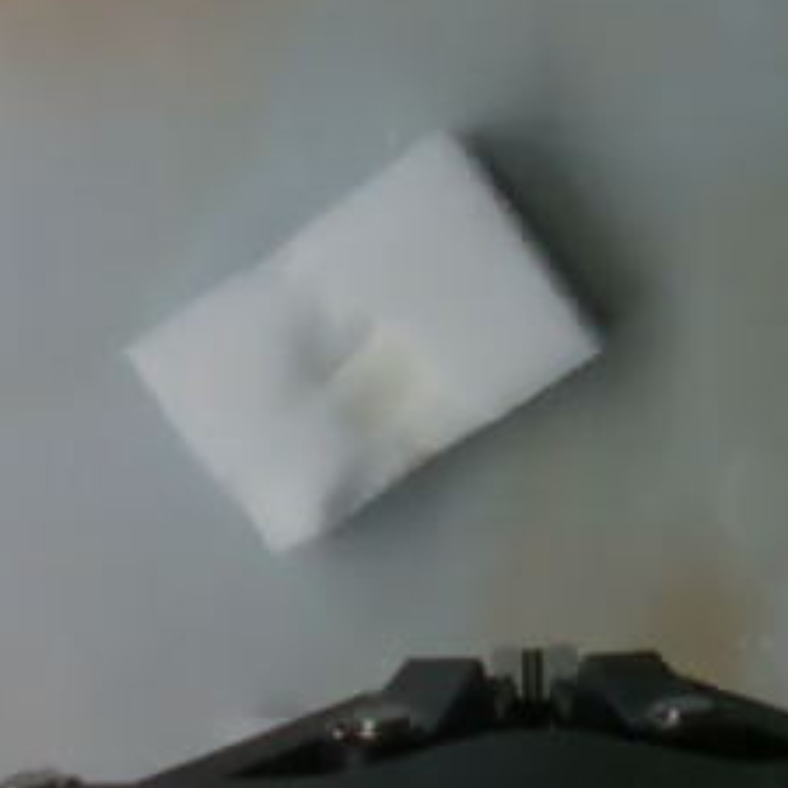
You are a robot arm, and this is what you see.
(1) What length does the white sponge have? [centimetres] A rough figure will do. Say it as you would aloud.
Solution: ten centimetres
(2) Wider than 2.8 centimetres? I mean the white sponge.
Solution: yes
